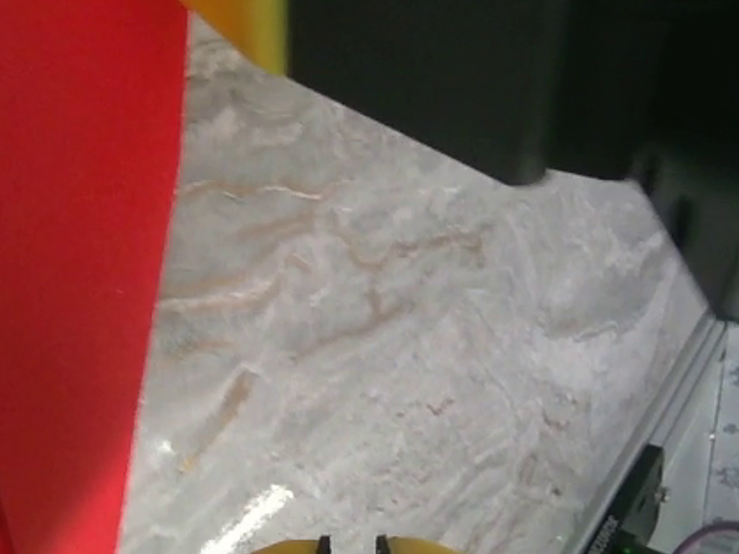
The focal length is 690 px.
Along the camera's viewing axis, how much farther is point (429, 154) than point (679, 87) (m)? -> 0.094
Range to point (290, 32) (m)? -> 0.082
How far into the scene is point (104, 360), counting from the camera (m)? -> 0.110
